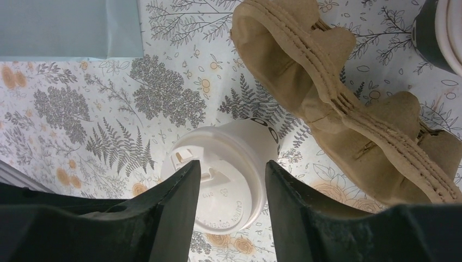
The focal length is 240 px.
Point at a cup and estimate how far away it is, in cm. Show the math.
Pixel: (233, 147)
Opposite edges: (202, 127), (258, 215)
Apparent span = sqrt((258 - 202)^2 + (215 - 127)^2) = 104 px
Actual span ≈ 7.7 cm
Distance from the camera = focal length * actual span / apparent span = 240 * 7.7 / 104 = 17.8 cm
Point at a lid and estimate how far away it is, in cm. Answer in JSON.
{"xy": [223, 210], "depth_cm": 17.7}
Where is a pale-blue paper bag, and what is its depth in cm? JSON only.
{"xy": [53, 30], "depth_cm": 21.7}
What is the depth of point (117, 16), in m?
0.278
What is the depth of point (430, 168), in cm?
13.9
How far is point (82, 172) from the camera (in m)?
0.448
